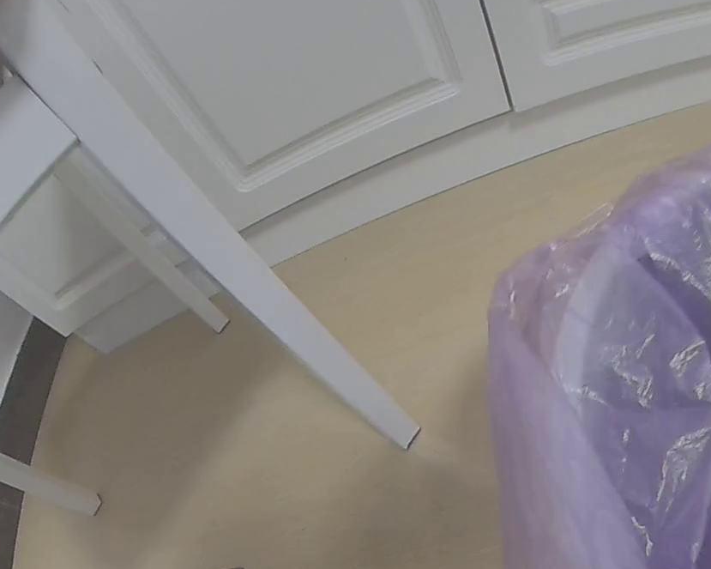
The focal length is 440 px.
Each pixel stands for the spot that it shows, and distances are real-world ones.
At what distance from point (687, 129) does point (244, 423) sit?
691 millimetres

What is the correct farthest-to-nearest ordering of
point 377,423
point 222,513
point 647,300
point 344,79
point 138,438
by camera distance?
1. point 138,438
2. point 344,79
3. point 222,513
4. point 377,423
5. point 647,300

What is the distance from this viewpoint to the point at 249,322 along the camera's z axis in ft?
2.108

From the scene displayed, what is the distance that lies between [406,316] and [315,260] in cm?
20.4

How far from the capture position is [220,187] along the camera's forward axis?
0.582 m

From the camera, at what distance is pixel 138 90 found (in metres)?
0.483

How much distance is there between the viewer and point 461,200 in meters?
0.591

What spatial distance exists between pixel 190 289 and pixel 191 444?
0.208 m

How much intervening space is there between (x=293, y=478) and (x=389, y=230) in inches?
13.70

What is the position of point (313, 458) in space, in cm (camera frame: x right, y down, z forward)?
(-4.8, 17.7, 44.1)

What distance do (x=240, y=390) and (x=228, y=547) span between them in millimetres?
197

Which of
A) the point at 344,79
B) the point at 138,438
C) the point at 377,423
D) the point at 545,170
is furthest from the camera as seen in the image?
the point at 138,438

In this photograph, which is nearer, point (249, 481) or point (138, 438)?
point (249, 481)

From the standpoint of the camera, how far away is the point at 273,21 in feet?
1.467

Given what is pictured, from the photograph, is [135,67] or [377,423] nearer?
[377,423]

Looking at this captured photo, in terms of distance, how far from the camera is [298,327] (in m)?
0.279

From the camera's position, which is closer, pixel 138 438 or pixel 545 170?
pixel 545 170

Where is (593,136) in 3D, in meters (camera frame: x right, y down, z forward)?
(0.319, -0.217, 0.554)

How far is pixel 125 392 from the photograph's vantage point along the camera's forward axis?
27.52 inches

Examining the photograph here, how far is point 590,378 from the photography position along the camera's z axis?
120 mm

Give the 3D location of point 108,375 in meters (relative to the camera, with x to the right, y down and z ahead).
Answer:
(-0.450, 0.147, 0.760)

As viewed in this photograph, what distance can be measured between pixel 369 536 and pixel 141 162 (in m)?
0.337

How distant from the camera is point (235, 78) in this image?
1.599ft
